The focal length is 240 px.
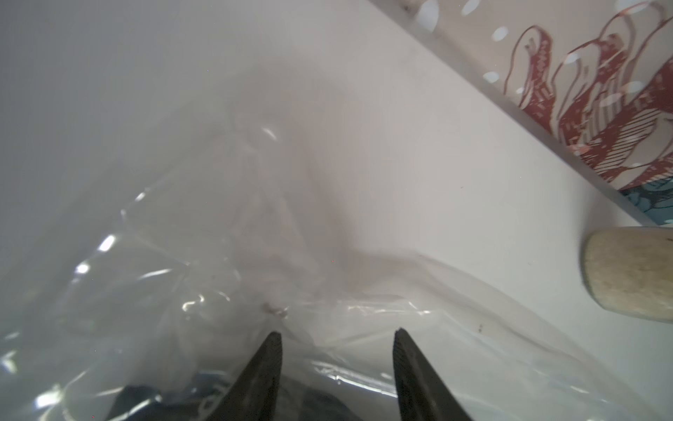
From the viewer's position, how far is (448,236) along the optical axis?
0.147 metres

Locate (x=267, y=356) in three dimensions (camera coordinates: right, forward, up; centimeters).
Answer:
(-2.2, 7.8, -4.7)

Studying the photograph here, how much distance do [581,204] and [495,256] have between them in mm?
112

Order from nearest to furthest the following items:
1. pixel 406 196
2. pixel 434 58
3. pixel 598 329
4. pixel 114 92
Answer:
1. pixel 114 92
2. pixel 406 196
3. pixel 434 58
4. pixel 598 329

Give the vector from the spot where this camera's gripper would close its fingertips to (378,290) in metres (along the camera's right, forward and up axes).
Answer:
(0.022, 0.029, 0.009)

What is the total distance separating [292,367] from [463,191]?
0.455ft

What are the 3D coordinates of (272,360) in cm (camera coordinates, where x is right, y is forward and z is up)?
(-2.2, 8.2, -5.0)

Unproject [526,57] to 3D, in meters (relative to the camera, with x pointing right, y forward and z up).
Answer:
(0.151, 0.186, 0.109)

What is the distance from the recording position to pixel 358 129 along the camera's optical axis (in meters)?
0.134

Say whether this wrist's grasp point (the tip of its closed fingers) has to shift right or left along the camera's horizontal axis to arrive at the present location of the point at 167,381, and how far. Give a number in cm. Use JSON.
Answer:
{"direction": "left", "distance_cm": 6.5}

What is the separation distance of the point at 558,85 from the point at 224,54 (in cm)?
25.3

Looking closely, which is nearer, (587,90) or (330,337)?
(330,337)

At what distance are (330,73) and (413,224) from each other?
9.4 cm

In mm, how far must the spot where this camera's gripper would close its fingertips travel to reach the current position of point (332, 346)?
21

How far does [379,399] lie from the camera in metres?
0.118

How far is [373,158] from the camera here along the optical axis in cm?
13.6

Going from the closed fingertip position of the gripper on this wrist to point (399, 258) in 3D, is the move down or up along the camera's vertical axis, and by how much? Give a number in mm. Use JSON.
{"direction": "up", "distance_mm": 23}

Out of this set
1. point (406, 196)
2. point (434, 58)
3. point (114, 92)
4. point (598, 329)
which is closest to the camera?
point (114, 92)

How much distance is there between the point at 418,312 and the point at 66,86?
18.6 centimetres

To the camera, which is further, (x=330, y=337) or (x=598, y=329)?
(x=598, y=329)

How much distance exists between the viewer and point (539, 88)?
0.660ft

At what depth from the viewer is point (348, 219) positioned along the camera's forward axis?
12.6 centimetres

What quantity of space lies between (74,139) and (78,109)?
0.012m

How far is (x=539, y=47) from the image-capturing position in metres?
0.178

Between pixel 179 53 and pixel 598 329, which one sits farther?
pixel 598 329

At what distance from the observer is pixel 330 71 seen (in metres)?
0.133

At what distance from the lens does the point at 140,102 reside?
101 mm
